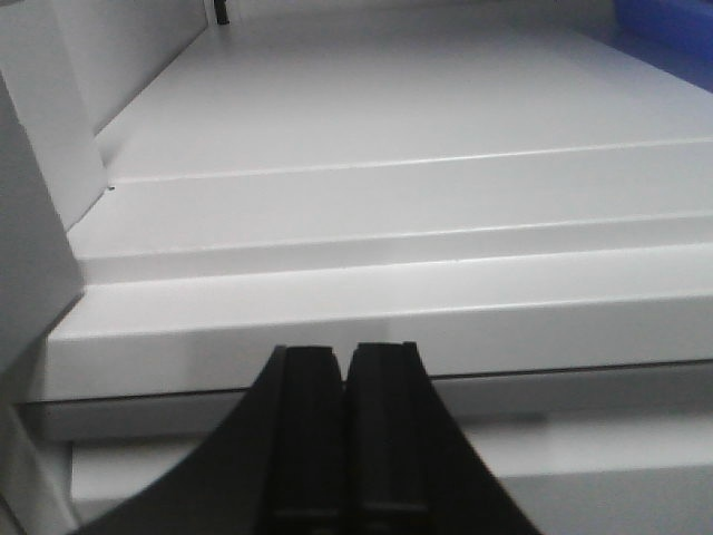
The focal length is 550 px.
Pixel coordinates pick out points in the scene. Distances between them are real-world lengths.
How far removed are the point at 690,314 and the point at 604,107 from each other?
138mm

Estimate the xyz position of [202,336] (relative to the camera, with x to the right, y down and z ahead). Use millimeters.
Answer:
(-40, 26, 155)

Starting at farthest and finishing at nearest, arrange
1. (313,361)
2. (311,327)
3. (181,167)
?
(181,167), (311,327), (313,361)

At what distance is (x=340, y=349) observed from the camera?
15.9 cm

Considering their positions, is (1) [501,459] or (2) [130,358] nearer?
(2) [130,358]

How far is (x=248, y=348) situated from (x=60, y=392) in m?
0.06

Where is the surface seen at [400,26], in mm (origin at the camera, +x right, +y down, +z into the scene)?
(48, -182, 463)

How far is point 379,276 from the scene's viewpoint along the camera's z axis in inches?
6.61

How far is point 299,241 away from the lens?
0.17 m

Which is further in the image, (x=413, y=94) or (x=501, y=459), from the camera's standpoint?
(x=413, y=94)

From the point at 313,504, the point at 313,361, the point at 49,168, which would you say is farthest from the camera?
the point at 49,168

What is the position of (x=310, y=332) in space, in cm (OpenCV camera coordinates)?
(-0.9, 2.5, 15.5)

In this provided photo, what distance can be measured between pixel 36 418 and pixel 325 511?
136mm

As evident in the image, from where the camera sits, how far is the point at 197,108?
0.990 feet

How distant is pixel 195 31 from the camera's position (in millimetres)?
476

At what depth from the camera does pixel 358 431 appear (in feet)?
0.27

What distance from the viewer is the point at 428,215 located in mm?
182

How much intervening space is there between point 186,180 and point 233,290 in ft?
0.23

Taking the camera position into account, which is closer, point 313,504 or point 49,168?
point 313,504

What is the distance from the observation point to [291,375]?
0.10 m

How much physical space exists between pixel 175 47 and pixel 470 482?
41.8cm

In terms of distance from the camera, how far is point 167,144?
25.7 cm

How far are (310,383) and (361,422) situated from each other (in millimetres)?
15
